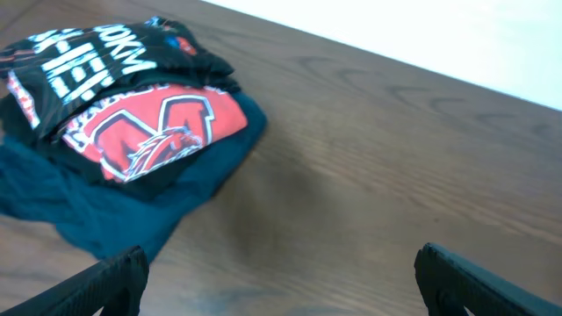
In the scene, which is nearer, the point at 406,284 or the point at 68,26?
the point at 406,284

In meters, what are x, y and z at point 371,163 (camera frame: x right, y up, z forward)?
(0.152, -0.009, 0.495)

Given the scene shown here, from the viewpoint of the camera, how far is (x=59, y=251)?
1.148 ft

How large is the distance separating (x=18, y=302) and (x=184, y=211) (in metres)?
0.203

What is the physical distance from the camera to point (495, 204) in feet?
1.636

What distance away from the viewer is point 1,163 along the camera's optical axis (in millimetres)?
330

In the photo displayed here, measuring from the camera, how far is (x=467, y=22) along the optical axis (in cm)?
54.6

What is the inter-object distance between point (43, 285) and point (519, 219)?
0.713 metres

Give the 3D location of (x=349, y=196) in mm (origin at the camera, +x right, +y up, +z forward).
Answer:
(107, -60, 458)

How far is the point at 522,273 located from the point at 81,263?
24.93 inches

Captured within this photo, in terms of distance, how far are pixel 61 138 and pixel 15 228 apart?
162mm

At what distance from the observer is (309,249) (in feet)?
1.330

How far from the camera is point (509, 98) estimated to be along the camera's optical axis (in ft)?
2.128

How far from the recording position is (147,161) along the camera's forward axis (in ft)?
0.969

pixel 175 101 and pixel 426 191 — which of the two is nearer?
pixel 175 101

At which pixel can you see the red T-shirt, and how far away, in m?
(159, 132), 0.300 m

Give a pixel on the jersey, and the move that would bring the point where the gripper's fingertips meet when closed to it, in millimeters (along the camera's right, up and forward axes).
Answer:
[89,65], offset (-200, 130, 197)

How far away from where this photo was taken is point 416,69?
2.102 ft

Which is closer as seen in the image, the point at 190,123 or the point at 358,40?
the point at 190,123
